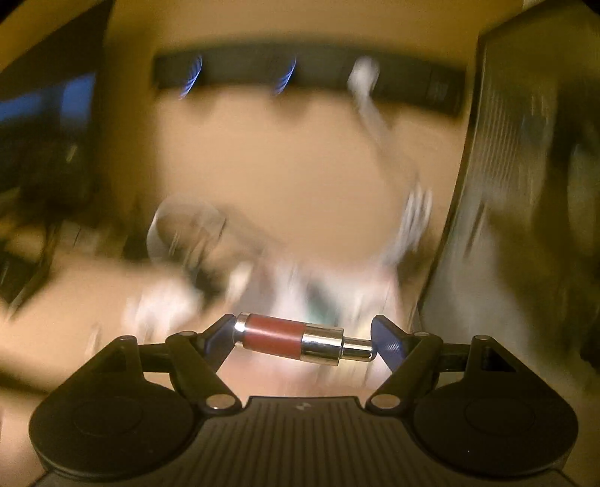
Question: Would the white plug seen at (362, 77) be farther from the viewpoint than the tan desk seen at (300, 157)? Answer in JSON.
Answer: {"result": false}

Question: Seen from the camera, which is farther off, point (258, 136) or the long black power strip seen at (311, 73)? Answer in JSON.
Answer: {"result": "point (258, 136)"}

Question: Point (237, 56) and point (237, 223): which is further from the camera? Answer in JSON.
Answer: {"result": "point (237, 223)"}

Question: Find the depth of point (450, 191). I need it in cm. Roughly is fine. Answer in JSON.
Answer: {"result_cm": 36}

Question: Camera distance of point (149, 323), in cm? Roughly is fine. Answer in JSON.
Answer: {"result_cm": 34}

